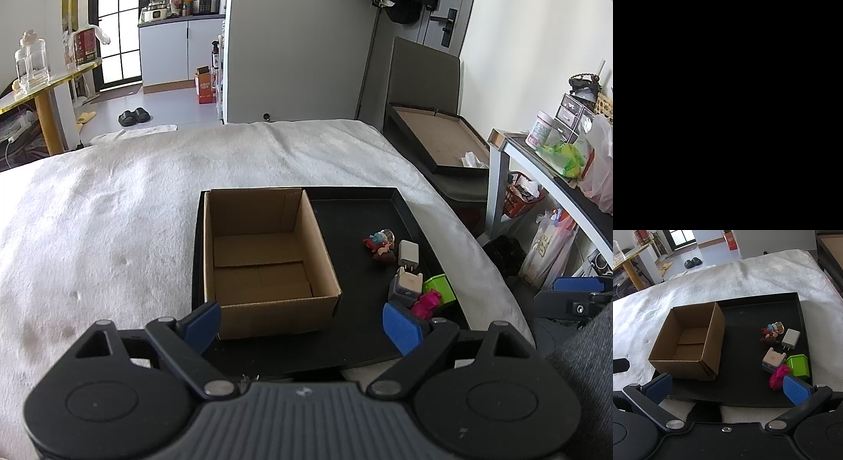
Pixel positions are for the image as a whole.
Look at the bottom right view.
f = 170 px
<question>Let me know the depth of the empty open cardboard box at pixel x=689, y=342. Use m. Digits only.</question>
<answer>0.489</answer>
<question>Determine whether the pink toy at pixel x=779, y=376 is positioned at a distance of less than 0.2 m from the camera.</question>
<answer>No</answer>
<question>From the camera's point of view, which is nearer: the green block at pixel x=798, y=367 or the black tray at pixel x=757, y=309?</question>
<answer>green block</answer>
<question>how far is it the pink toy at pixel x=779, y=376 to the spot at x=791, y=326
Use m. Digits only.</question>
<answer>0.176</answer>
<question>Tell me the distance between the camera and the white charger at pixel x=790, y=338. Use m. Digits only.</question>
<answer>0.392</answer>
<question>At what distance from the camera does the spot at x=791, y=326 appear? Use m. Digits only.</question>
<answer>0.432</answer>
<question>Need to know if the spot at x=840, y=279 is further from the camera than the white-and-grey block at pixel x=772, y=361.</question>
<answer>Yes</answer>
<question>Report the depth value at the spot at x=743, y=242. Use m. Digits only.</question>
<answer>1.448</answer>
